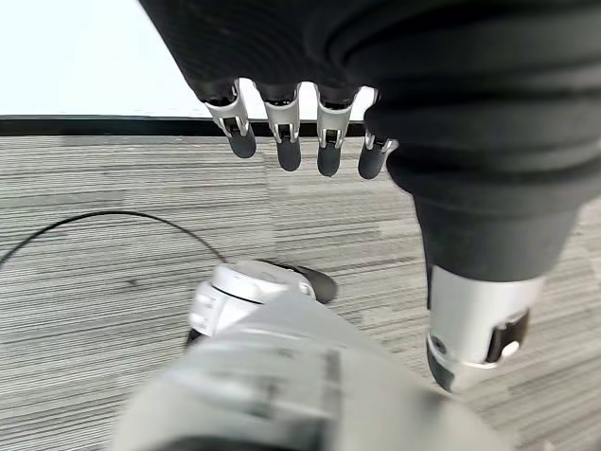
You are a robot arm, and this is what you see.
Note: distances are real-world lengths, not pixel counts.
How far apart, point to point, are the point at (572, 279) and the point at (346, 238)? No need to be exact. 27 in.
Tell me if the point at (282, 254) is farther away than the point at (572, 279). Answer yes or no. No.
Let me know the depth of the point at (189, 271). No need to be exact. 22 in.
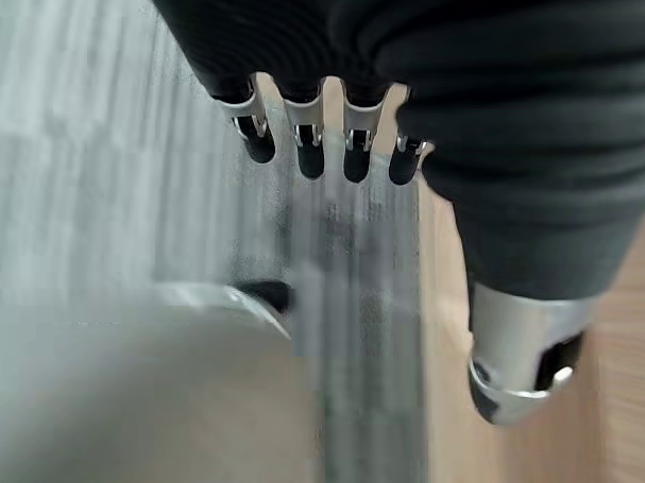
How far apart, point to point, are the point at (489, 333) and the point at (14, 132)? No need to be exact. 30 in.
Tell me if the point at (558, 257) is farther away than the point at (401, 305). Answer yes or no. No.
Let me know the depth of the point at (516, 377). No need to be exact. 3 in.
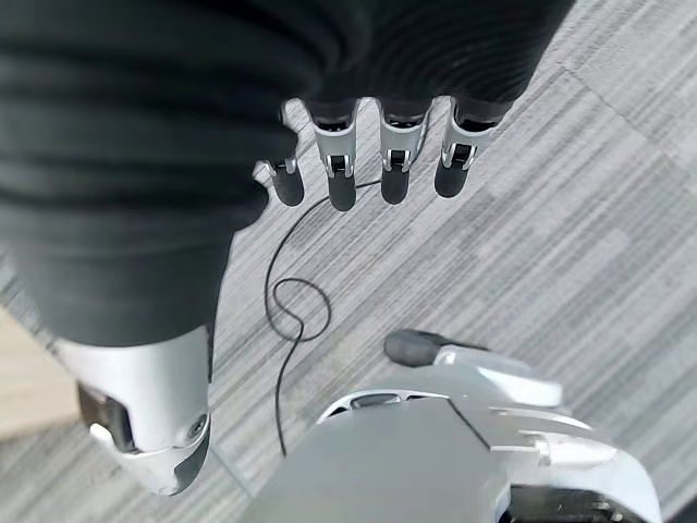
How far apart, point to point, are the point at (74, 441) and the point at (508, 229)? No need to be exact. 36 in.
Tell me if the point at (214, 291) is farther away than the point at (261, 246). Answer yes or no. No.
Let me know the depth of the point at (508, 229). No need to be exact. 23 in.
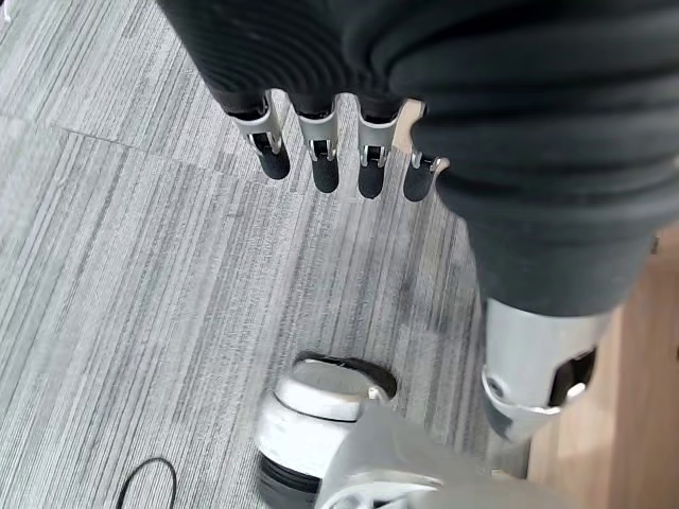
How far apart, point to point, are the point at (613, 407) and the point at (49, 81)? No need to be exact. 45 in.
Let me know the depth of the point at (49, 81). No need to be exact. 24 in.
